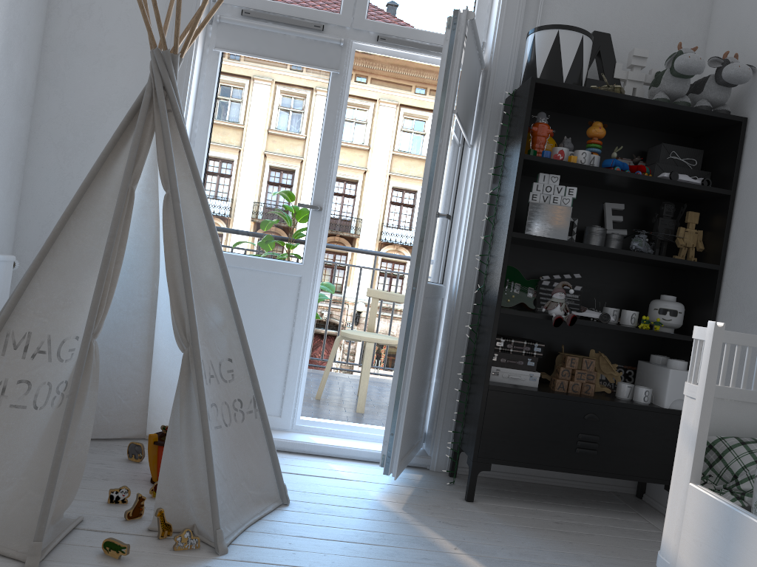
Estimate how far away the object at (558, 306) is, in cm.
257.8
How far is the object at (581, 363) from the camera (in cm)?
283.9
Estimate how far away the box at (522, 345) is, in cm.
275.8
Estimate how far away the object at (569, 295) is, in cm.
285.2
